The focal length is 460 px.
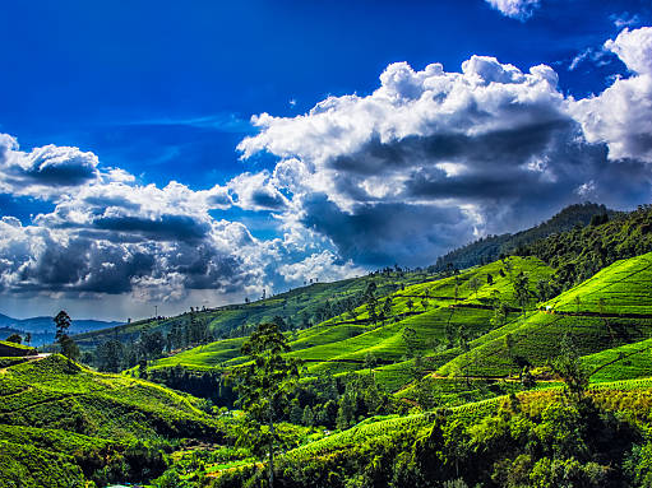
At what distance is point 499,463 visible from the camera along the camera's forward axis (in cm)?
5075

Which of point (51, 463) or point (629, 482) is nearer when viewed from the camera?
point (629, 482)

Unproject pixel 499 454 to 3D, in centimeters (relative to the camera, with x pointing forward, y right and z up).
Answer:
(5156, 1970, -2401)

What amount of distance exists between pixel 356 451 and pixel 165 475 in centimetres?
3991

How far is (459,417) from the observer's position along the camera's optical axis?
60408mm

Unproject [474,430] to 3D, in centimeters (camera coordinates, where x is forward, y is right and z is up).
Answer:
(5565, 1810, -2290)

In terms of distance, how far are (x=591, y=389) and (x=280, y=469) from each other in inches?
1697

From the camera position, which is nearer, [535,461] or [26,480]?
[535,461]

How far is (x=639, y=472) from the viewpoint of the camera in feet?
144

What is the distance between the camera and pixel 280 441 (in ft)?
151

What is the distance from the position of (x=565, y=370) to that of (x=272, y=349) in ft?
116

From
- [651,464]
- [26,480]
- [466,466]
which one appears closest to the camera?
[651,464]

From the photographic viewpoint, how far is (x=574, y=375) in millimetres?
53706

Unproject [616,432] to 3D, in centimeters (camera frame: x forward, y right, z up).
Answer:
(4850, 3122, -2038)

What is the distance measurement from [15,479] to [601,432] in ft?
246

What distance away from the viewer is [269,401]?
4672 centimetres

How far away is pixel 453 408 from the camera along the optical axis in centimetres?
6579

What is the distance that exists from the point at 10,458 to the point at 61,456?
893 cm

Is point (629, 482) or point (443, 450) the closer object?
point (629, 482)

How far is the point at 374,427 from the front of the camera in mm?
71910

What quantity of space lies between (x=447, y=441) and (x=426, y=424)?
588 cm

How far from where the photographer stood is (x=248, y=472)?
6359 cm

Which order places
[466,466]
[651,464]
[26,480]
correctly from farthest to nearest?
[26,480] > [466,466] > [651,464]
